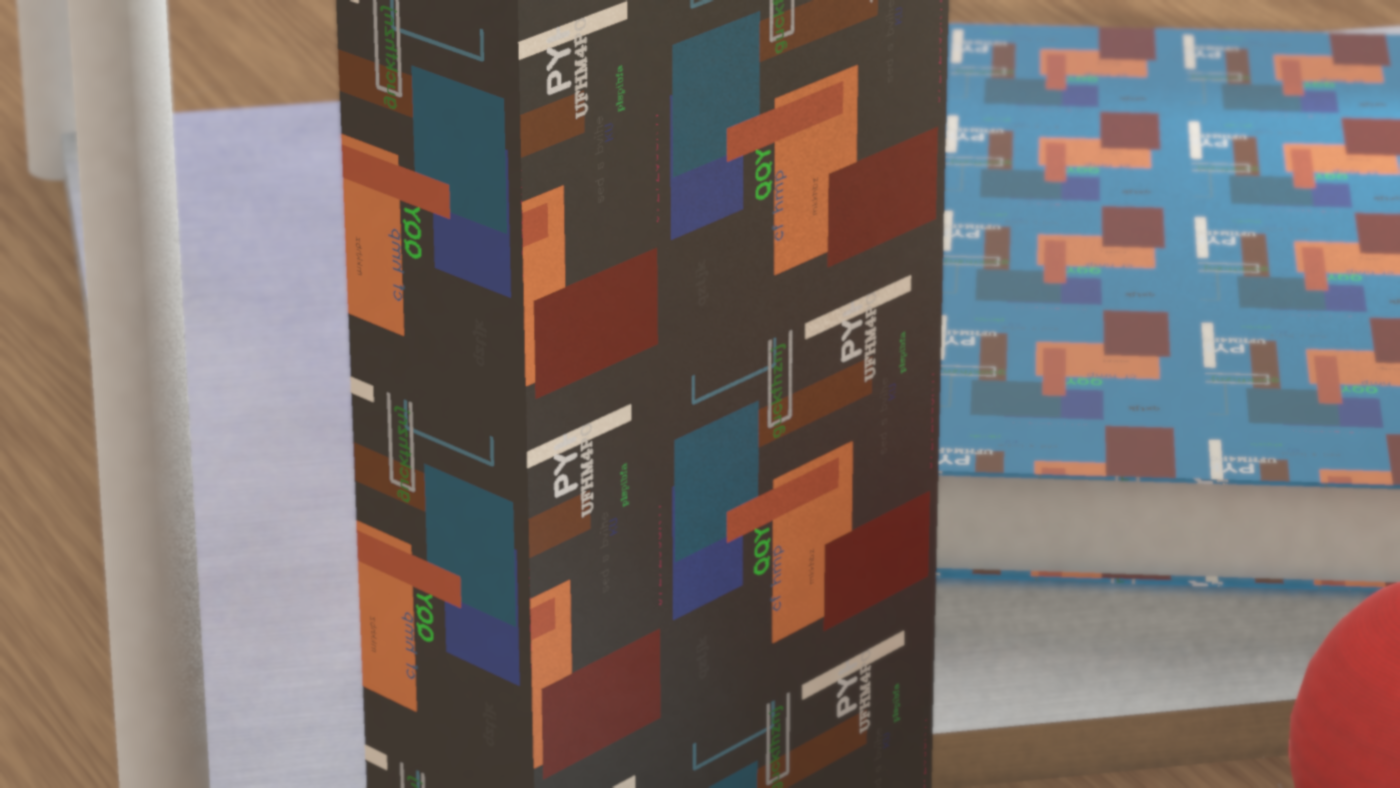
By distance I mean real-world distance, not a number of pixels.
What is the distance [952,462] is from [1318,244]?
0.126 m

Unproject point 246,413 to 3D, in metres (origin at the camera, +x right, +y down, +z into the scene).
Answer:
(-0.089, 0.004, 0.903)

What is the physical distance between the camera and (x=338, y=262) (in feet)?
3.179

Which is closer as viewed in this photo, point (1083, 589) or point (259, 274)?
point (1083, 589)

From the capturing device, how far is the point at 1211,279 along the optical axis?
2.974 ft

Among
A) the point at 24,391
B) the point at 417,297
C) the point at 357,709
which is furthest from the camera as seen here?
the point at 24,391

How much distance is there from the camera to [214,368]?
0.922 m

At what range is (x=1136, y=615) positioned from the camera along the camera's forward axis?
82.7 cm

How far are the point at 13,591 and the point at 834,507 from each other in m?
0.216

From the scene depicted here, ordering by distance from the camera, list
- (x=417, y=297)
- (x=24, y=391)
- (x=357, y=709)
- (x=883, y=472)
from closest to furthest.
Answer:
(x=417, y=297), (x=883, y=472), (x=357, y=709), (x=24, y=391)

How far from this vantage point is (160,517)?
0.736m

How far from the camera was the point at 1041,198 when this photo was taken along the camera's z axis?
943mm

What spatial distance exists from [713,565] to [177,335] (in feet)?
0.327

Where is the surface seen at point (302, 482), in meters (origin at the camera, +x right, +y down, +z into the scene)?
(-0.076, 0.017, 0.876)

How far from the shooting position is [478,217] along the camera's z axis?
638 mm

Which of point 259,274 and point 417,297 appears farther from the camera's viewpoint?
point 259,274

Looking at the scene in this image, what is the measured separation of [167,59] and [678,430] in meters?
0.104

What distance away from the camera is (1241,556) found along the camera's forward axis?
0.836 meters

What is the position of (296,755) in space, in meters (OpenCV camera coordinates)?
(-0.069, 0.062, 0.782)

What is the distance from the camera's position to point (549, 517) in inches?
25.80

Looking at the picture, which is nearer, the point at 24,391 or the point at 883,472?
the point at 883,472

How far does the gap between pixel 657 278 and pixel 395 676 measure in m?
0.076

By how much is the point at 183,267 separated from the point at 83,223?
249 mm
